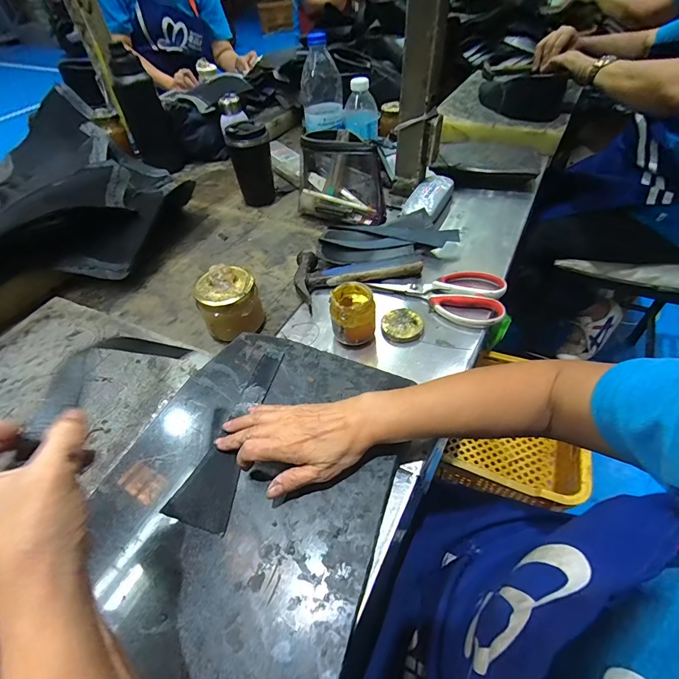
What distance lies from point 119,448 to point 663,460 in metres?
0.465

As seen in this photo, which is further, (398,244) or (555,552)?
(398,244)

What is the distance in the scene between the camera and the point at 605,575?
0.185 metres

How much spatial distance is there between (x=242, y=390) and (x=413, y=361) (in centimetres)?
21.5

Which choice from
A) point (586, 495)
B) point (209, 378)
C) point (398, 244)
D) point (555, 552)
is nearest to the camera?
point (555, 552)

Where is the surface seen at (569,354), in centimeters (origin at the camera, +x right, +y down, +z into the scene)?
(73.7, 4.7, 118.0)

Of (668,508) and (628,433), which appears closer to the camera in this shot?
(668,508)

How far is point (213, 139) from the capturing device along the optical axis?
95.4 centimetres

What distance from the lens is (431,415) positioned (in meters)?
0.338

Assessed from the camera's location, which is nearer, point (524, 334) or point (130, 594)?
point (130, 594)

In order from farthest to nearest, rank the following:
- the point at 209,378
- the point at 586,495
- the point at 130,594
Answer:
the point at 586,495
the point at 209,378
the point at 130,594

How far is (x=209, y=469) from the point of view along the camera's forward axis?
0.358 metres

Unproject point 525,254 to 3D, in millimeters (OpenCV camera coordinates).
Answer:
(522, -237, 1030)

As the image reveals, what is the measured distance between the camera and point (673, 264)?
89.1 cm

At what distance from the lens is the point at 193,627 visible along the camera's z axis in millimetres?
286

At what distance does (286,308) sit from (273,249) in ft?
0.544

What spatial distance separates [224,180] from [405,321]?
2.132ft

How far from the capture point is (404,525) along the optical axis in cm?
47.4

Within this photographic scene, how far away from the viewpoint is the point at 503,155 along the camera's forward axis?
75.4 cm

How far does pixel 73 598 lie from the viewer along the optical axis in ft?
0.602

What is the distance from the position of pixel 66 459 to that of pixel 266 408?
19.5cm

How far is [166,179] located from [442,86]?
880 mm

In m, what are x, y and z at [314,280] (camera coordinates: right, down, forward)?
(-0.040, -0.093, 0.579)
